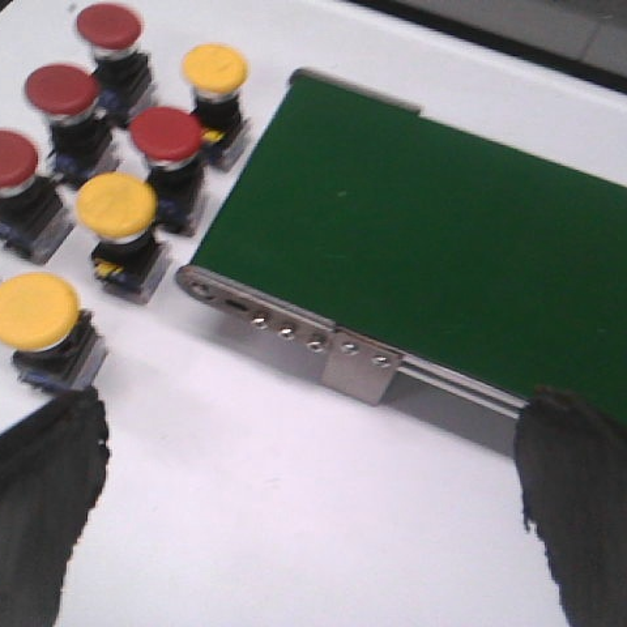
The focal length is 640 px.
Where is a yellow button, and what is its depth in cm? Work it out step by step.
Location: (115, 203)
Edges: (79, 196), (155, 215)
Apparent span = sqrt((155 - 79)^2 + (215 - 196)^2) = 78 px
Real span ≈ 3.7 cm
Depth = focal length * real span / apparent span = 640 * 3.7 / 78 = 30.4 cm
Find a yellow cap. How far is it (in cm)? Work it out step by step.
Location: (32, 312)
Edges: (32, 273), (32, 350)
Apparent span = 350 - 273 = 77 px
Real span ≈ 3.5 cm
Depth = focal length * real span / apparent span = 640 * 3.5 / 77 = 29.1 cm
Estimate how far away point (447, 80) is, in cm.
48.3
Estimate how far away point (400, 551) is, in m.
0.32
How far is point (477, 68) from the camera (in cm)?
49.3
